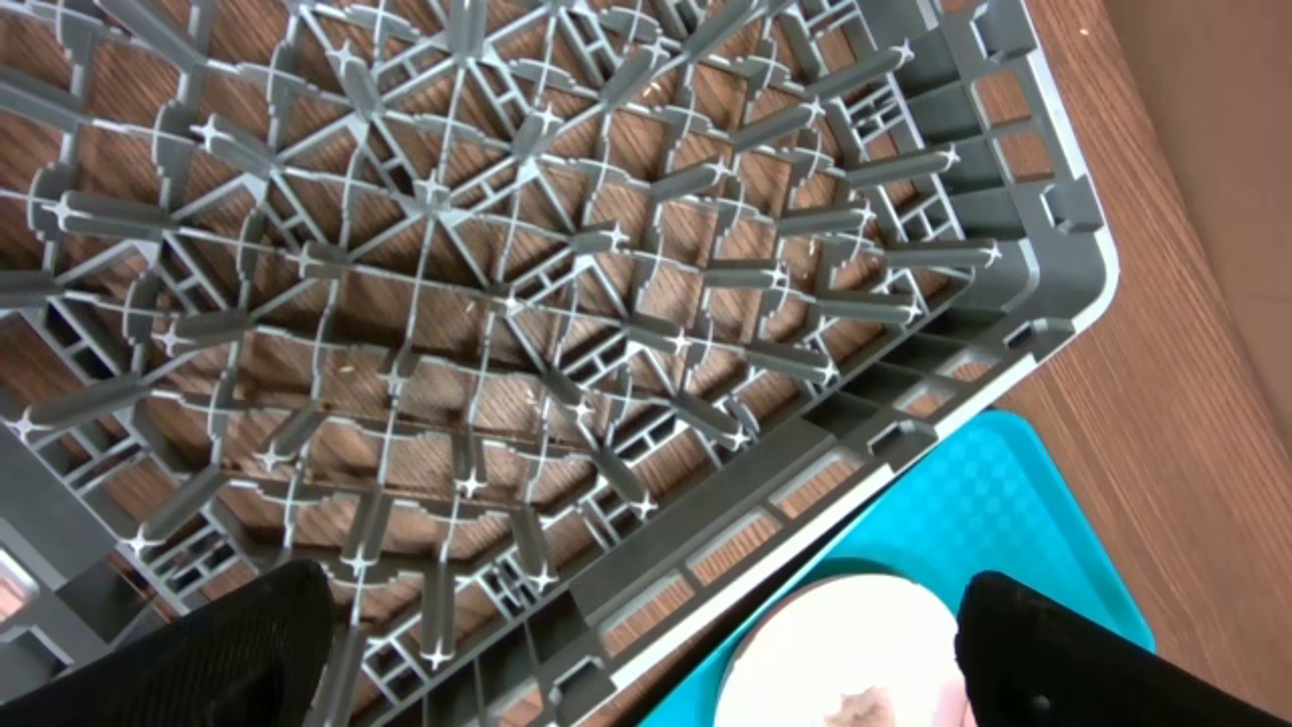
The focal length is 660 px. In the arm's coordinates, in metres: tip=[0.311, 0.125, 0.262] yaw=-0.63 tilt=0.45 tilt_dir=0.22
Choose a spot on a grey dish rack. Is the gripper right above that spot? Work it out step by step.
Grey dish rack: at (994, 225)
Where the gripper would land: (493, 371)
Offset right in the image ~ 0.281 m
Offset up in the image ~ 0.083 m
Image right, in the arm's axes = (cos(yaw), sin(yaw)) = (cos(-0.63), sin(-0.63)) = (0.808, -0.589)
Image up, in the arm's axes = (-sin(yaw), cos(yaw)) = (0.589, 0.808)
Move = offset right * image right + offset up * image up = 0.281 * (0.808, -0.589) + 0.083 * (0.589, 0.808) = (0.276, -0.098) m
New position = tip + move = (0.311, 0.125) + (0.276, -0.098) = (0.587, 0.027) m
Length of the move = sqrt(0.276**2 + (-0.098)**2) = 0.293 m
Lined up (within 0.02 m)? 0.293 >= 0.02, so no
